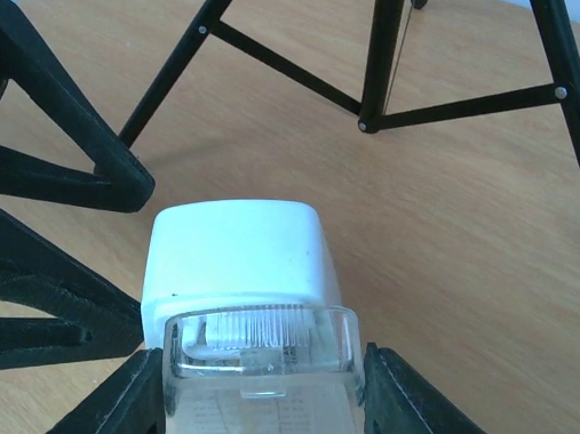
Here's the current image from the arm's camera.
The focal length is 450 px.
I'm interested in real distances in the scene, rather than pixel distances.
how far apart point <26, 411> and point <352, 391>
about 10.0in
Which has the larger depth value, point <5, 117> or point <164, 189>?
point <5, 117>
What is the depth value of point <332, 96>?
about 14.1in
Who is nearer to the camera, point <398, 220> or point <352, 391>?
point <352, 391>
